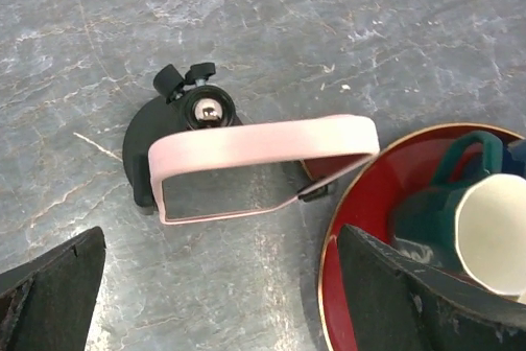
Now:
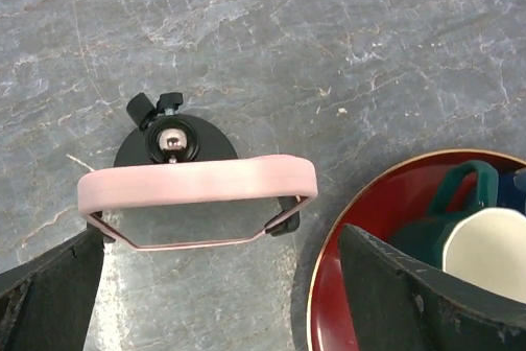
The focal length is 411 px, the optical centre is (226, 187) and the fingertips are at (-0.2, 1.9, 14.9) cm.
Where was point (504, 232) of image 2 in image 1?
[509, 197]
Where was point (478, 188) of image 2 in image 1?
[484, 156]
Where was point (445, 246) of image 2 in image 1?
[456, 211]
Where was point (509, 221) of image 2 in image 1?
[514, 187]
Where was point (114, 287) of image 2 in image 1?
[127, 265]
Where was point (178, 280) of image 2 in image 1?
[191, 256]
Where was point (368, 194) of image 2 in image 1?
[373, 169]
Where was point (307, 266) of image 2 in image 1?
[316, 239]
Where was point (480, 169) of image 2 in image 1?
[485, 138]
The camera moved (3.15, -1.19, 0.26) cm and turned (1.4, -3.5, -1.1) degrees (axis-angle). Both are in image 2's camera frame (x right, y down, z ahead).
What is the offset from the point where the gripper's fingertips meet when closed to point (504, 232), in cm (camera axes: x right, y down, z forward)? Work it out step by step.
In image 1: (509, 197)
Lens distortion: small
Without the rotation = (509, 197) rotated by (-1.4, 3.5, 1.1) degrees = (548, 214)
Disparity in x = 548 - 504 = 44 px
Pixels from centre = 548 - 226 = 322 px
Depth = (focal length * move right - pixels from centre * move ahead) / disparity = (411 * 3.15 - 322 * 0.26) / 44 = (1294.65 - 83.72) / 44 = 1210.93 / 44 = 27.5 cm
Right of the camera ~ 18.9 cm
Down from the camera ~ 3.1 cm
From the fingertips = (right, down, depth) - fingertips = (18.9, 3.1, 27.5) - (-0.2, 1.9, 14.9) = (19.1, 1.2, 12.6) cm
Between the fingers? no
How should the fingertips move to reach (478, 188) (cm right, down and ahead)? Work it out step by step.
In image 1: (484, 156)
Lens distortion: small
Without the rotation = (484, 156) rotated by (-1.4, 3.5, 1.1) degrees = (521, 170)
Disparity in x = 521 - 478 = 43 px
Pixels from centre = 521 - 226 = 295 px
Depth = (focal length * move right - pixels from centre * move ahead) / disparity = (411 * 3.15 - 295 * 0.26) / 43 = (1294.65 - 76.7) / 43 = 1217.95 / 43 = 28.3 cm
Right of the camera ~ 17.6 cm
Down from the camera ~ 0.1 cm
From the fingertips = (right, down, depth) - fingertips = (17.6, 0.1, 28.3) - (-0.2, 1.9, 14.9) = (17.8, -1.8, 13.4) cm
Between the fingers? no
